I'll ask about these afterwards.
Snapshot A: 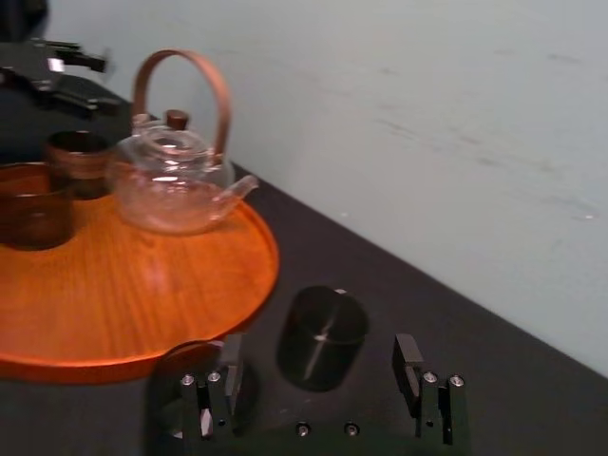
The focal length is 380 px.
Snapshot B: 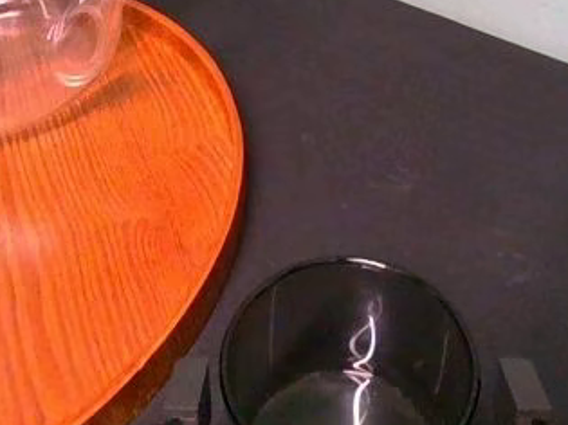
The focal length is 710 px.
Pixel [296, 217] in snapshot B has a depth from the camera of 29.6 cm.
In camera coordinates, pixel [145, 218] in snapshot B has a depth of 29.1 cm.
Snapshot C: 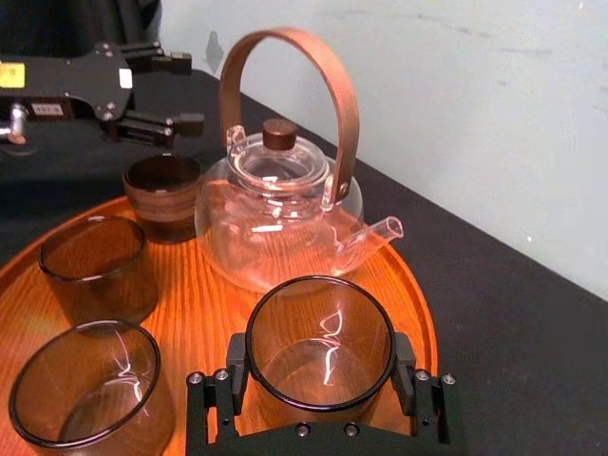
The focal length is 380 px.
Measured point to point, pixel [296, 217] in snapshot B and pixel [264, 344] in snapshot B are 9.2 cm apart.
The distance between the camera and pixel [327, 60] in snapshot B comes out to 37.7 cm.
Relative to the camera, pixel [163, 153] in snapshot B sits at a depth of 31.9 cm.
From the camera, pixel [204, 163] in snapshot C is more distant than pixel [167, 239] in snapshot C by 14.5 cm.
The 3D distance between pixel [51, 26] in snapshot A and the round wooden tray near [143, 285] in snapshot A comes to 87.6 cm.
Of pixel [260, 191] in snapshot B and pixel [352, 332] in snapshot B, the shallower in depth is pixel [352, 332] in snapshot B.
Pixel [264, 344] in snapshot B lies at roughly 21.2 cm from the camera.
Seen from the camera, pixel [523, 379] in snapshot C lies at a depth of 26.5 cm.
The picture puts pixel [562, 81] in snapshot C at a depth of 31.0 cm.
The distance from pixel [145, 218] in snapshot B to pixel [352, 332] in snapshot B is 10.8 cm.
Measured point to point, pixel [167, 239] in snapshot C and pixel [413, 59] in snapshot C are 31.9 cm apart.
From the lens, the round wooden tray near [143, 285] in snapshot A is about 34.4 cm away.
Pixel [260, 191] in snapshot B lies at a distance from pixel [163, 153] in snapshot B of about 4.8 cm.
